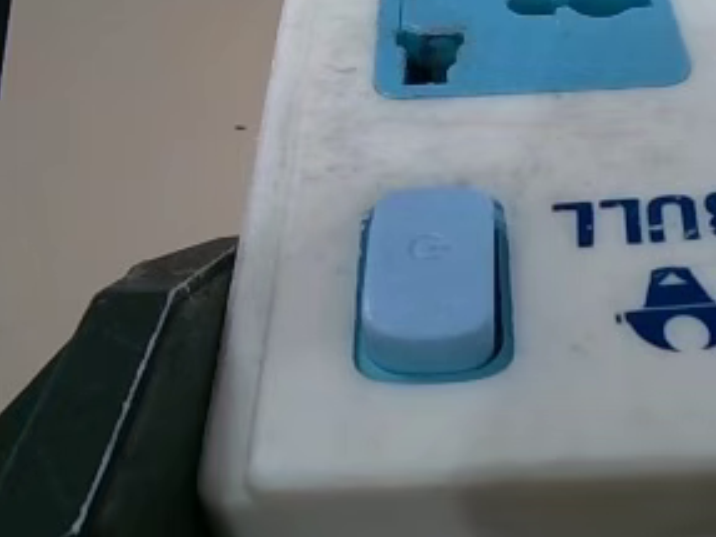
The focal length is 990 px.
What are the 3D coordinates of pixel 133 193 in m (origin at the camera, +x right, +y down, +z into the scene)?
(-0.026, -0.009, 0.116)

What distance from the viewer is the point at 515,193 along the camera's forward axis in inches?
3.22

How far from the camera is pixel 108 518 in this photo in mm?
60

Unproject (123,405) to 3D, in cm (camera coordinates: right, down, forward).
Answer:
(-1.5, 0.9, 6.6)

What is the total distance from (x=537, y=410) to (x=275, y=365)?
0.019m

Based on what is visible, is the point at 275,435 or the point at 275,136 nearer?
the point at 275,435

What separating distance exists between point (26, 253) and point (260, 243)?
43mm

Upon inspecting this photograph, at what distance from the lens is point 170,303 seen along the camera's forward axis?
2.98 inches

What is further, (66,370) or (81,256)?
(81,256)

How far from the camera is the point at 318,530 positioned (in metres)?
0.071

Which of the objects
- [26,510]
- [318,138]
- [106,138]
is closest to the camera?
[26,510]

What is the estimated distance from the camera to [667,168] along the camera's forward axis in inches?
3.20

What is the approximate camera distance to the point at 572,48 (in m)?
0.095

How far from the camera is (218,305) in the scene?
8.1 cm

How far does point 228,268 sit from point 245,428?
0.059 ft

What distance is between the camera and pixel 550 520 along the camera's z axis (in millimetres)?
69

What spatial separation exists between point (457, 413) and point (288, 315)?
1.5 centimetres

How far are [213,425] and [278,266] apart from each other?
14mm

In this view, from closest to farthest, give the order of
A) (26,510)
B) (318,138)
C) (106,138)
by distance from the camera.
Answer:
(26,510) < (318,138) < (106,138)

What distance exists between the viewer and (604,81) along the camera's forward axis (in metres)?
0.091

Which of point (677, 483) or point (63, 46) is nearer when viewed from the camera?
point (677, 483)

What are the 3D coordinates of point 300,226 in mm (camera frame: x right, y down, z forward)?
(-5, -4, 82)
